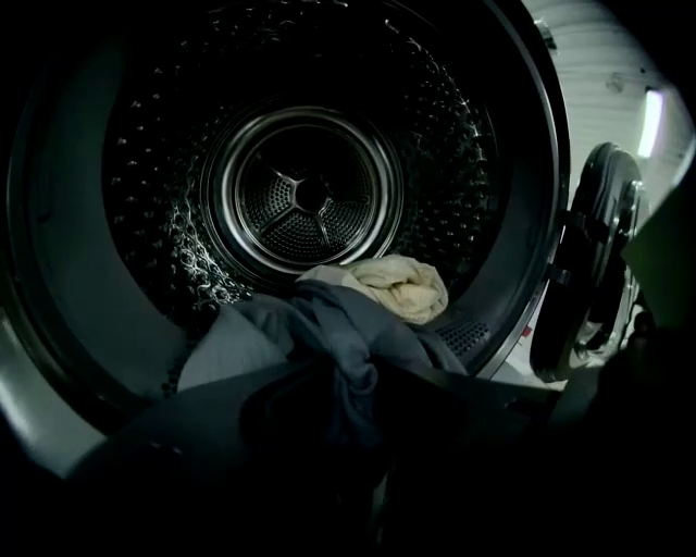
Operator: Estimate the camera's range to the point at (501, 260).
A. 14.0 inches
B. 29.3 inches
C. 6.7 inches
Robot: C.
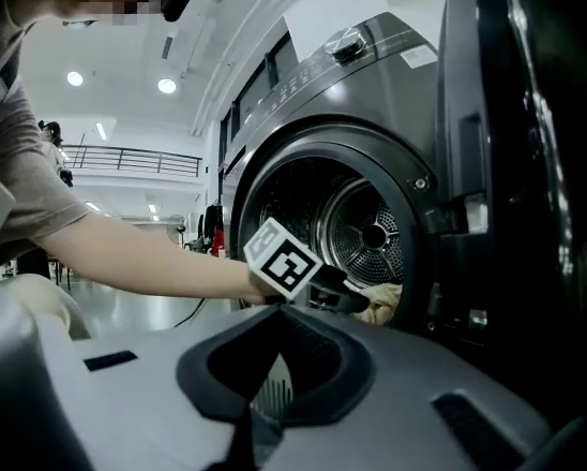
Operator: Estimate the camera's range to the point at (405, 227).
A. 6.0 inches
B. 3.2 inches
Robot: A.
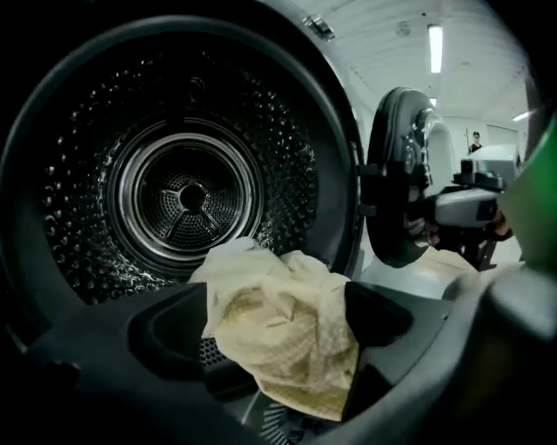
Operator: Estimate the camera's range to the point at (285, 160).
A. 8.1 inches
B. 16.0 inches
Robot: B.
